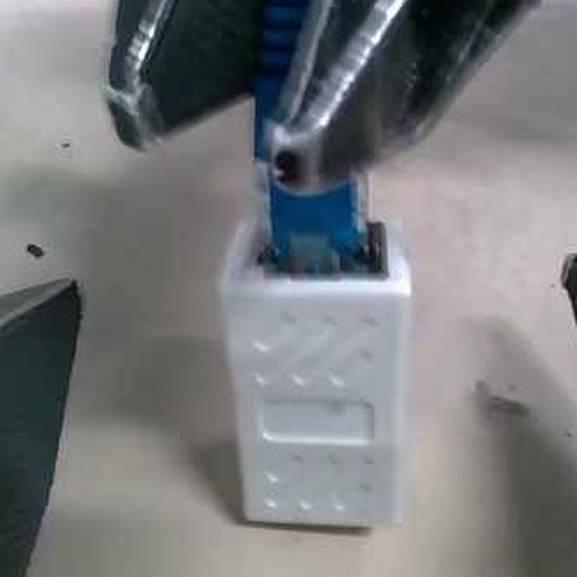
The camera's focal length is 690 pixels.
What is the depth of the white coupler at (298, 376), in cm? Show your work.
Physical span ≈ 2.1 cm
Edge pixels: (231, 376), (406, 376)
Span in the image = 406 − 231 = 175 px
Distance = focal length × physical span ÷ span in the image = 690 × 2.1 ÷ 175 = 8.3 cm
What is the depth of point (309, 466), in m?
0.085
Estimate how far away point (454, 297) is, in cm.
11.7
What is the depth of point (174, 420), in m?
0.101
